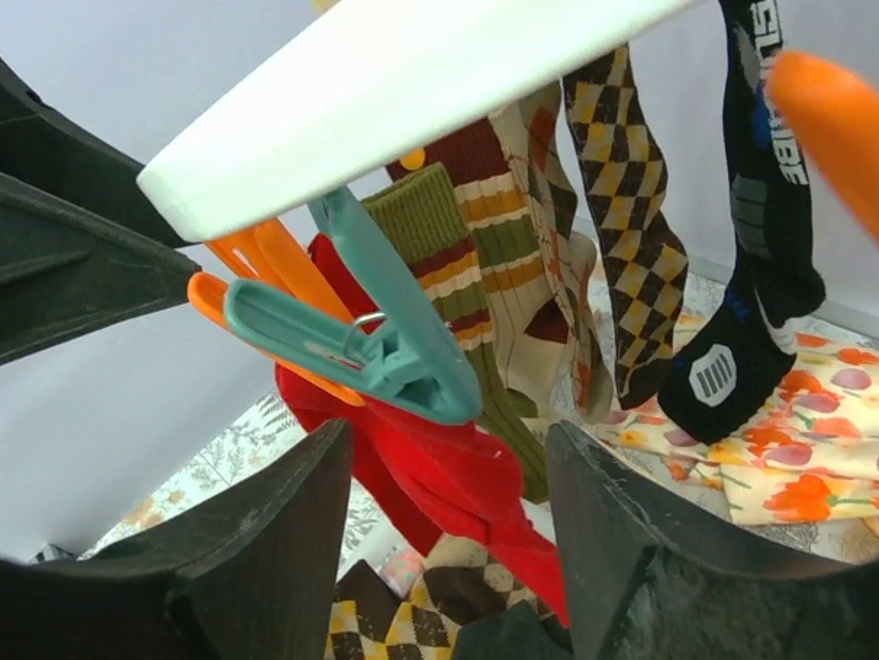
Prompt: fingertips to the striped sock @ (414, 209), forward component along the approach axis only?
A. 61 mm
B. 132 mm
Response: A

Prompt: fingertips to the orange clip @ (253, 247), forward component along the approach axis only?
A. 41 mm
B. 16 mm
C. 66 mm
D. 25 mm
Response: A

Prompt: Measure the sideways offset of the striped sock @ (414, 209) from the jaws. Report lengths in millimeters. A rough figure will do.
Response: left: 10 mm

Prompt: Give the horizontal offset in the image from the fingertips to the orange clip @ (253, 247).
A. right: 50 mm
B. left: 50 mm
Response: B

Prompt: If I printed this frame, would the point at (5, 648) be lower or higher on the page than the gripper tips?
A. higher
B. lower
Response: B

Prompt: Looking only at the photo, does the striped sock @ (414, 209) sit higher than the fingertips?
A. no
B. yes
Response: B

